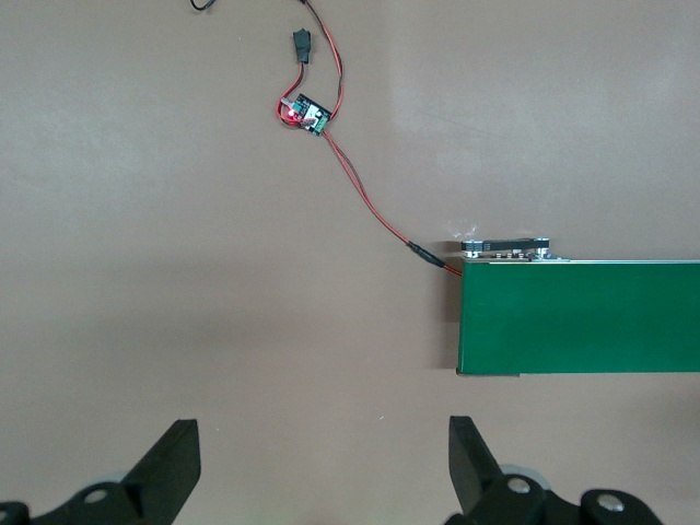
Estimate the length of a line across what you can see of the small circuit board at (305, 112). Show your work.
True size ≈ 5.1 cm
Edges: (292, 103), (324, 125)
Size in pixels = √((324 − 292)² + (125 − 103)²) = 39 px
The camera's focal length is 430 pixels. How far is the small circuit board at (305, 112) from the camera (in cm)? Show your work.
Depth = focal length × true size / size in pixels = 430 × 5.1 / 39 = 56.2 cm
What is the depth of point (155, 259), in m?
0.596
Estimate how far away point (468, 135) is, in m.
0.568
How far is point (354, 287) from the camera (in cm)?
60.5
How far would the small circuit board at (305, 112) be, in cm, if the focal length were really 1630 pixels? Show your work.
Depth = focal length × true size / size in pixels = 1630 × 5.1 / 39 = 213.2 cm
